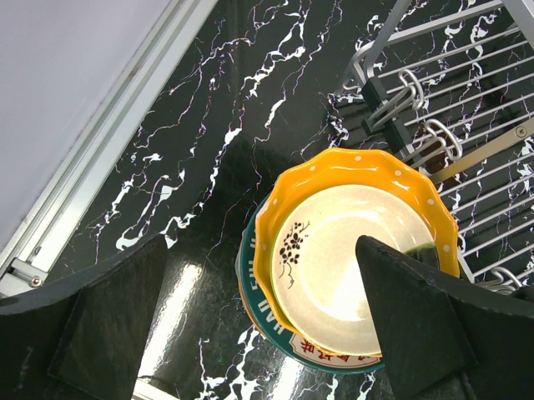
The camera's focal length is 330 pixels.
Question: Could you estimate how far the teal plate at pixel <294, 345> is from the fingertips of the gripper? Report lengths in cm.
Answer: 18.8cm

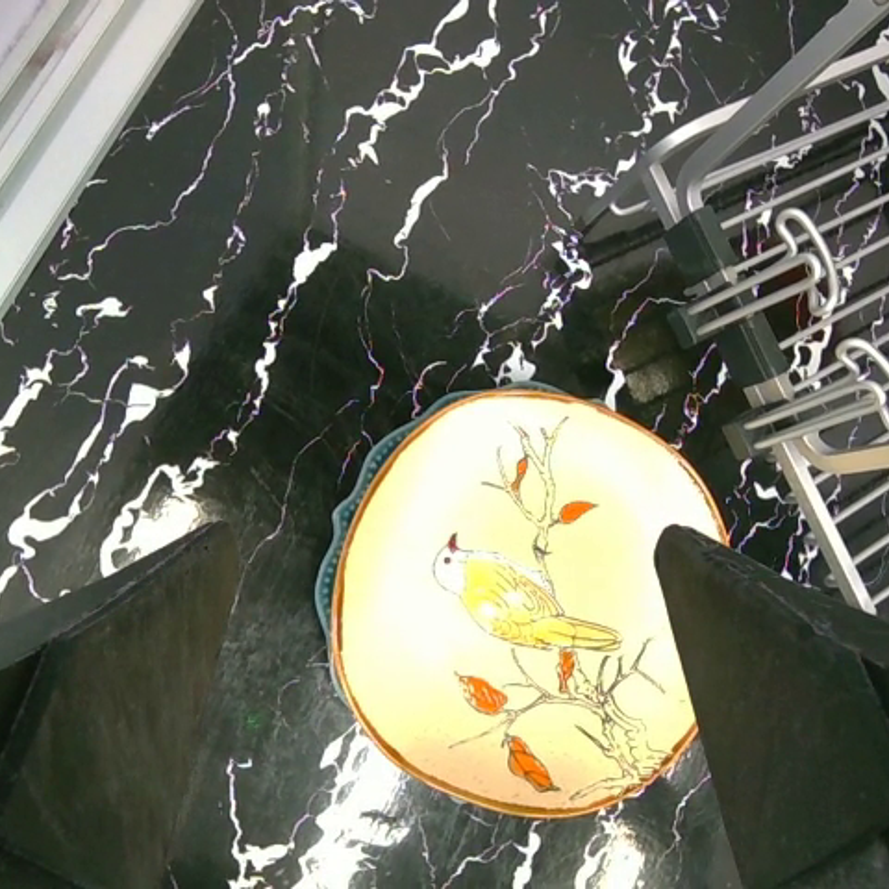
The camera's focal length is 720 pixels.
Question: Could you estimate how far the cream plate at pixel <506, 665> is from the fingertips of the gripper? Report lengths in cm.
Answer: 21.8cm

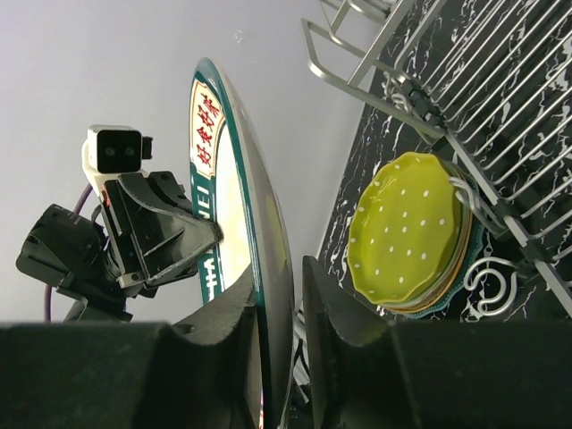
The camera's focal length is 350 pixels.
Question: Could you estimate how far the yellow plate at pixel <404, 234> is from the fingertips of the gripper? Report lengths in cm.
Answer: 31.8cm

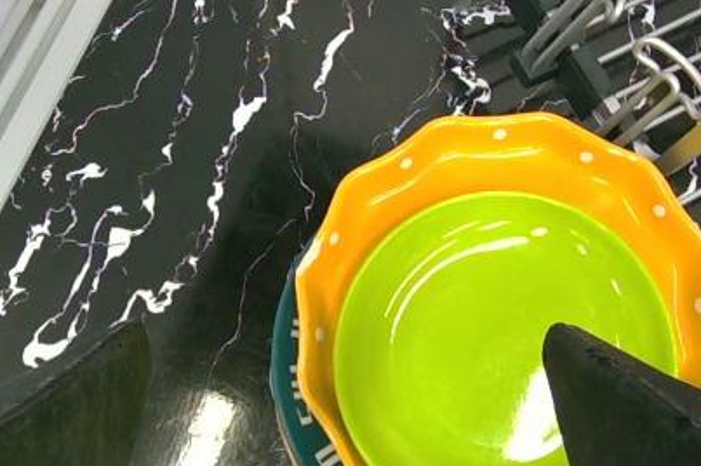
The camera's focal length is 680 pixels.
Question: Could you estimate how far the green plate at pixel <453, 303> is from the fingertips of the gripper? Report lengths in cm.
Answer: 16.2cm

